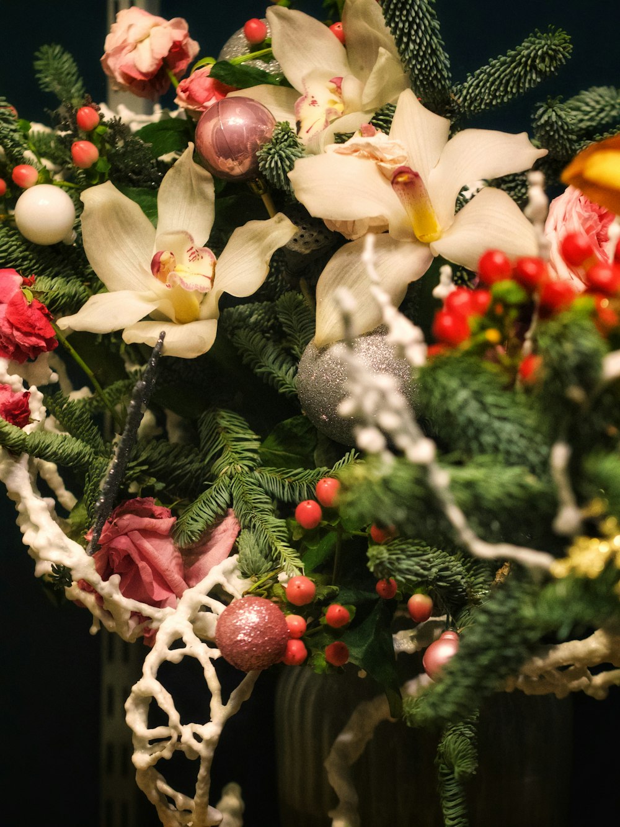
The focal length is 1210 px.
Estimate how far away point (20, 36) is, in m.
1.092
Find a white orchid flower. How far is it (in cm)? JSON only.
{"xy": [410, 206], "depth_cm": 76.5}
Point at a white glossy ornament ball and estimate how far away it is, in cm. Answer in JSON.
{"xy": [46, 215], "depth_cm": 84.5}
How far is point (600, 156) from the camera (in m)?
0.644
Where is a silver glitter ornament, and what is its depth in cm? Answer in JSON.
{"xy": [336, 376], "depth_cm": 76.8}
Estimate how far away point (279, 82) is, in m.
0.870
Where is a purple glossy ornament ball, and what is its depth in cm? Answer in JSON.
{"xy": [233, 137], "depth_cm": 80.3}
